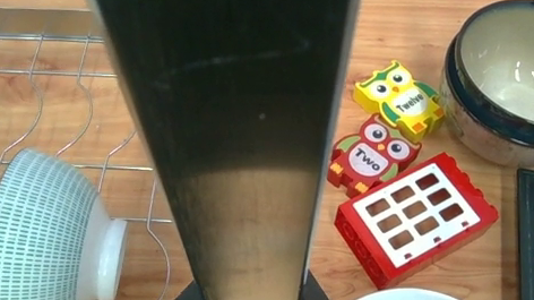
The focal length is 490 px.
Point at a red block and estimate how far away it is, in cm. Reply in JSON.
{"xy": [424, 214], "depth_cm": 34.3}
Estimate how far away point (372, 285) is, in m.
0.35
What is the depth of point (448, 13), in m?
0.48
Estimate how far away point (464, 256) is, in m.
0.36
